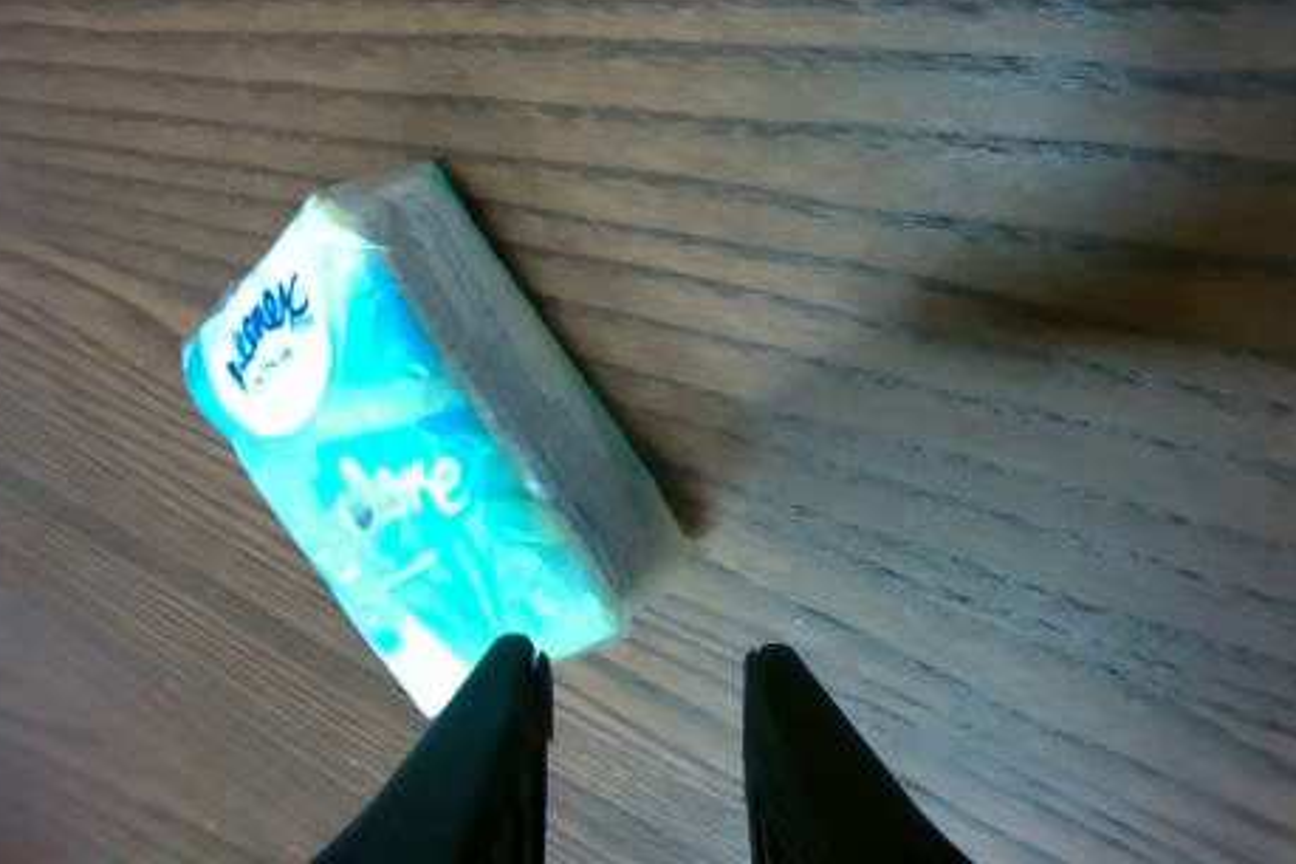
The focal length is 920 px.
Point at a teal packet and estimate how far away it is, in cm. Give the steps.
Location: (447, 472)
Endpoints: (283, 237), (571, 652)
Span in the image = √((571 - 283)² + (652 - 237)²) = 505 px
Real span ≈ 7.0 cm
Distance = focal length × real span / span in the image = 920 × 7.0 / 505 = 12.8 cm
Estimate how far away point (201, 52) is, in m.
0.162
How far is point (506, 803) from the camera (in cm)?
7.2
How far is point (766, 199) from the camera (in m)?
0.122
